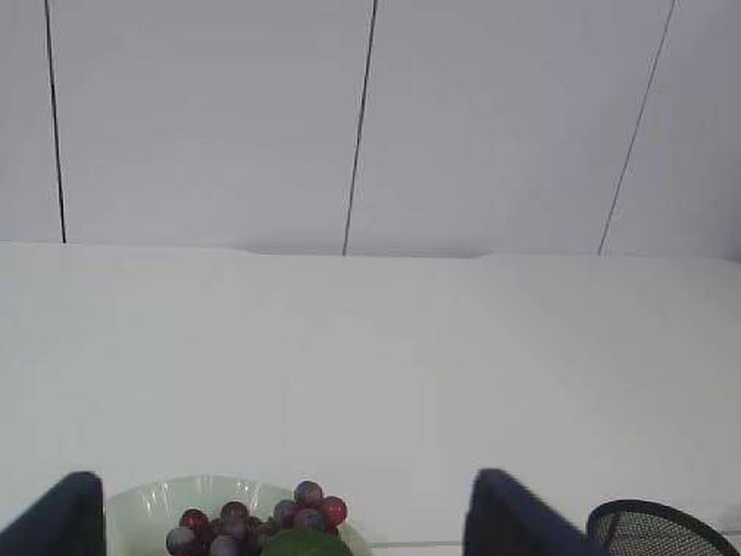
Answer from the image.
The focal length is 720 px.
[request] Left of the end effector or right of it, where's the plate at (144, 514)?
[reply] Left.
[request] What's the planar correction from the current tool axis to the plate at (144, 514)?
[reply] The gripper should go 0.089 meters to the left and 0.216 meters down.
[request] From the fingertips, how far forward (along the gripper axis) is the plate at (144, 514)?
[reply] Roughly 0.306 meters ahead of the tips.
